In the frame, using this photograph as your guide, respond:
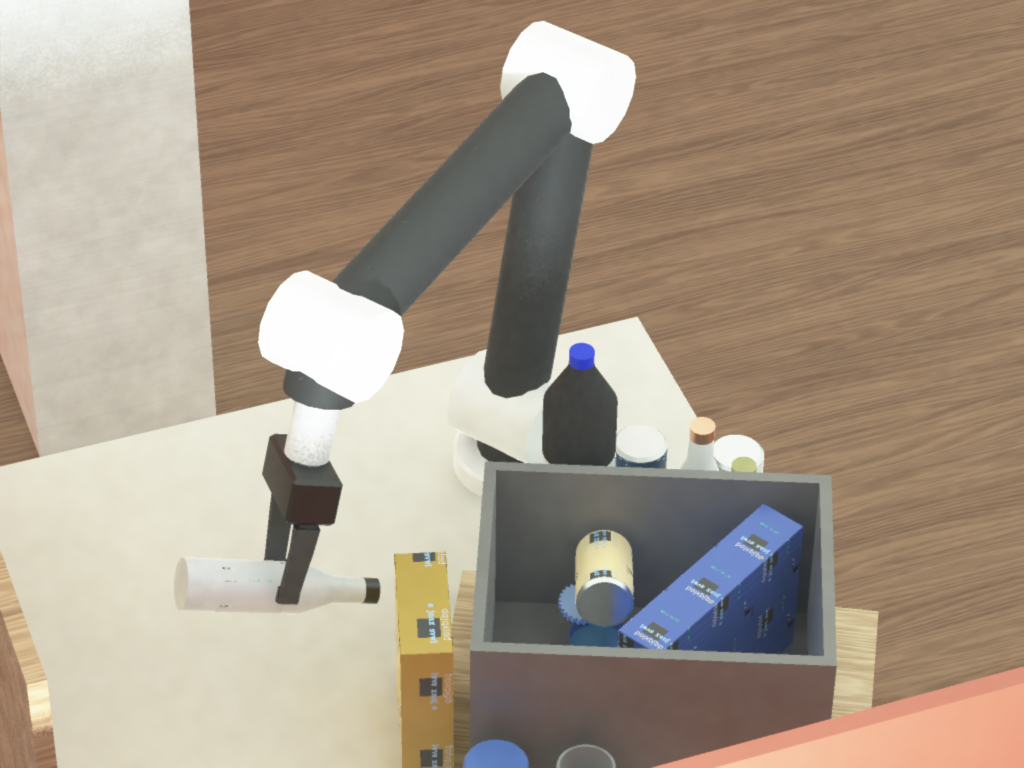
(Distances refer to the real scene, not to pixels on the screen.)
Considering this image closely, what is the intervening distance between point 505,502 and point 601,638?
193 mm

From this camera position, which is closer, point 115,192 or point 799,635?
point 799,635

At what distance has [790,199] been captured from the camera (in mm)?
5651

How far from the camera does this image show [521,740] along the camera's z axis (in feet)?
12.656

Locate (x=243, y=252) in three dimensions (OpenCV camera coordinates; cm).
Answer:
(-43.1, -21.1, 553.9)

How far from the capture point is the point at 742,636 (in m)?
3.950

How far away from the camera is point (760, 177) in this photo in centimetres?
569.3

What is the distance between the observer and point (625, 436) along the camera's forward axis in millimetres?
4164

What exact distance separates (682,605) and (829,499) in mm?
228

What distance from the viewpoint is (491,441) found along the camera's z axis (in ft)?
13.819

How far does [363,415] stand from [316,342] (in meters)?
0.647

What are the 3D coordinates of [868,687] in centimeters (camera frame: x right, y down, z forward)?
(41.6, 35.5, 402.7)

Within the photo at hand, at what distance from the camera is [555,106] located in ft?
12.945

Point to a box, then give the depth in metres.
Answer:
[424,660], 3.777 metres

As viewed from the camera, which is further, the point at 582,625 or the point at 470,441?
the point at 470,441

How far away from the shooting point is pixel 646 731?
3.837m

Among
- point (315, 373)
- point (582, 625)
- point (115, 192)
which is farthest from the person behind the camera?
point (115, 192)

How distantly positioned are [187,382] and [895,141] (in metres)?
1.336
